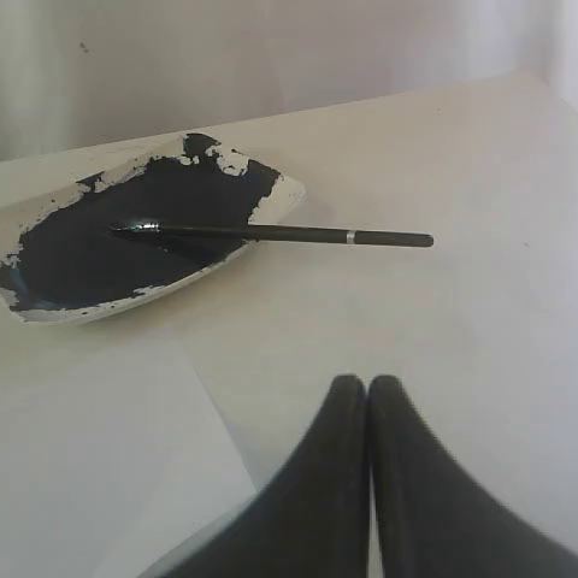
Query: Does the end effector need a leftward or rightward shift to align with the black-handled brush located at (287, 235)?
a: left b: right
Result: a
Query: Before grasping the white paper located at (81, 447), what lateral and vertical alignment move is needed?
a: left 15.4 cm, up 14.2 cm b: right 15.4 cm, down 14.2 cm c: left 15.4 cm, down 14.2 cm d: right 15.4 cm, up 14.2 cm
Result: c
Query: Find the left/right offset of the white paint dish located at (273, 192) relative to the tips of the gripper.
a: left 7.0 cm b: right 7.0 cm
Result: a
Query: Still short of the white paper located at (81, 447) after the jaws advance 11 cm straight ahead?
a: Yes b: No
Result: a
Query: please estimate depth for the white paint dish located at (273, 192)
a: 53.1 cm b: 116.5 cm c: 78.7 cm d: 172.6 cm
Result: a
